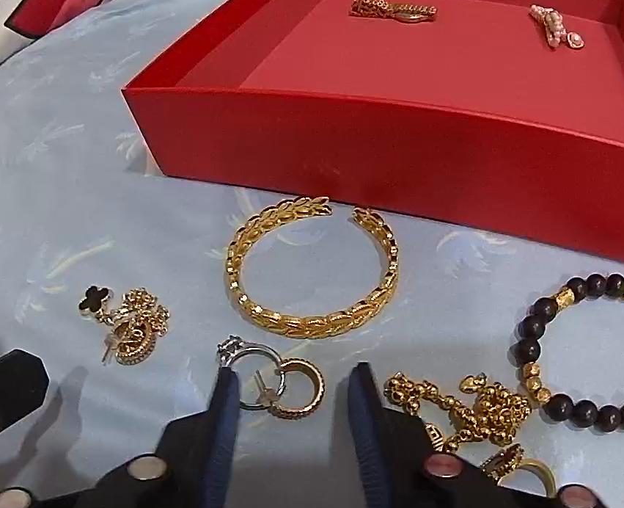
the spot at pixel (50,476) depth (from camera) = 11.8 centimetres
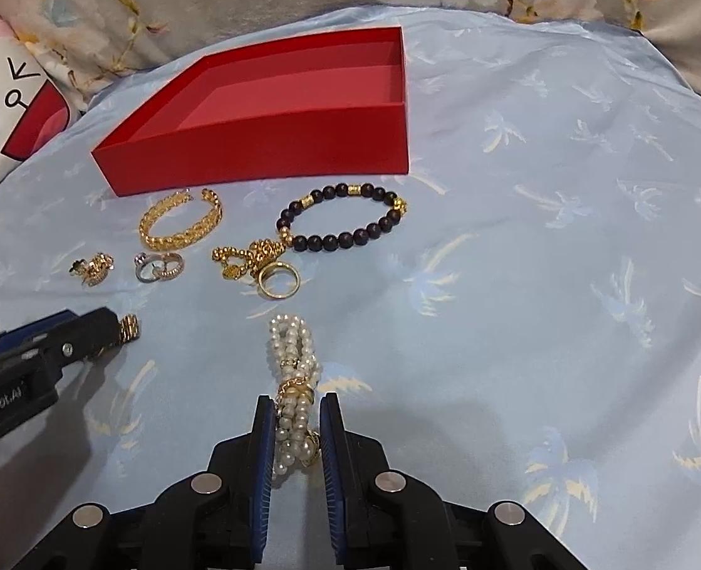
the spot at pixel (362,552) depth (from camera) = 6.1 centimetres
